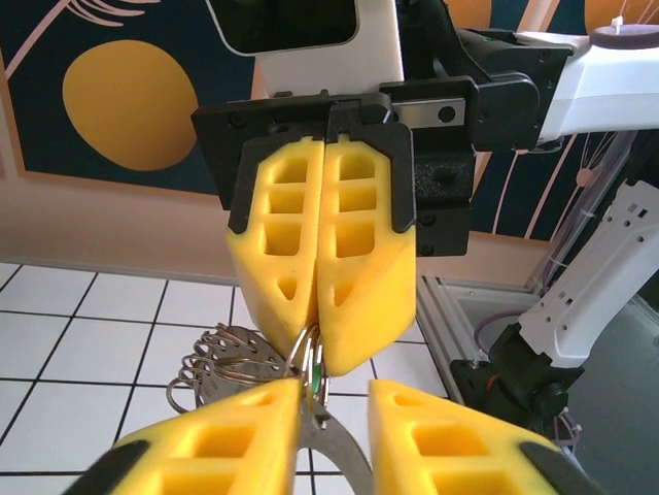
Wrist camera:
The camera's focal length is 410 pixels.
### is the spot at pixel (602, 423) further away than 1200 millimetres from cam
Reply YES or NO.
NO

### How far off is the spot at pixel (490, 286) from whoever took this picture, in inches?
32

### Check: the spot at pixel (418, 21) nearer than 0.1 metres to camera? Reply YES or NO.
NO

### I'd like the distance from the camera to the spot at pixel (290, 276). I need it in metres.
0.10

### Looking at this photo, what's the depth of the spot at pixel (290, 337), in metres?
0.10

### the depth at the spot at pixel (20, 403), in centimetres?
42

